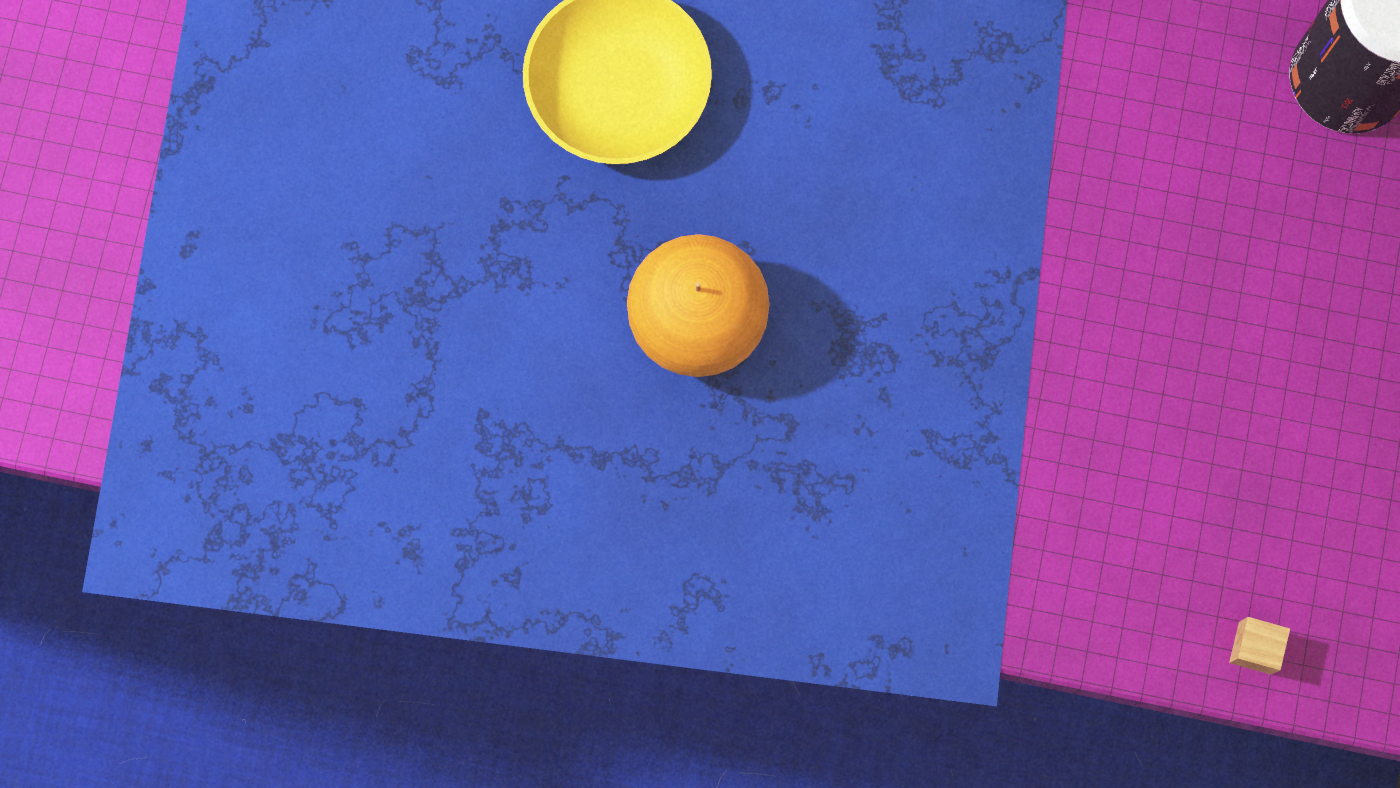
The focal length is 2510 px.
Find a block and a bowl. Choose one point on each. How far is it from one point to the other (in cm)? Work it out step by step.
Block: pixel (1259, 645), depth ~ 128.9 cm
Bowl: pixel (617, 77), depth ~ 137.2 cm
Difference in the image plane ~ 44.9 cm
Depth difference = 137.2 - 128.9 = 8.3 cm
Total distance = sqrt(difference in the image plane**2 + depth difference**2) = sqrt(44.9**2 + 8.3**2) = 45.7 cm
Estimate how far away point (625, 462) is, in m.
1.332
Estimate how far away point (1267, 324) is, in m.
1.347
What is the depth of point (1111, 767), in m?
2.027
